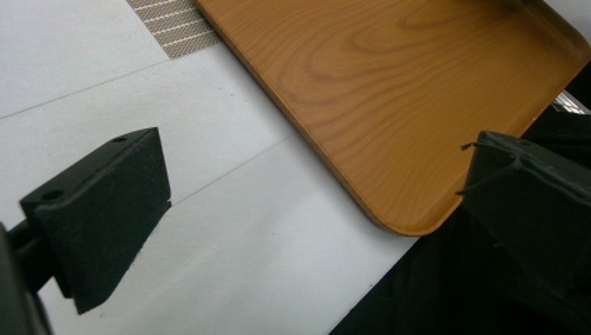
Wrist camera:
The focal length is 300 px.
Locate the tray with one point.
Answer: (389, 84)
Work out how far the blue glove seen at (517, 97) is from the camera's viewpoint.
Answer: I can't find the blue glove in this picture.
